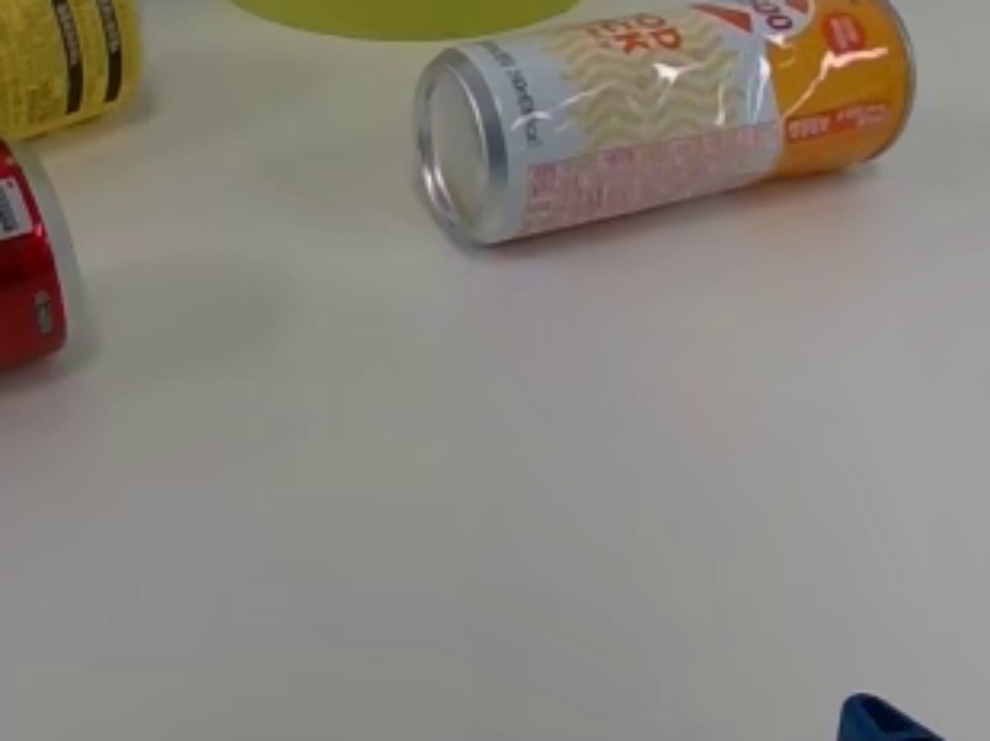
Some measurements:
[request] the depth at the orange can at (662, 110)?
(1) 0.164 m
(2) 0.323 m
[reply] (2)
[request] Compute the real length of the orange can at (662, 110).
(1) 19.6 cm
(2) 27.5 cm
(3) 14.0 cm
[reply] (3)
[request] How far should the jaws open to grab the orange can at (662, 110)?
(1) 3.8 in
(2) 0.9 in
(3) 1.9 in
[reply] (3)
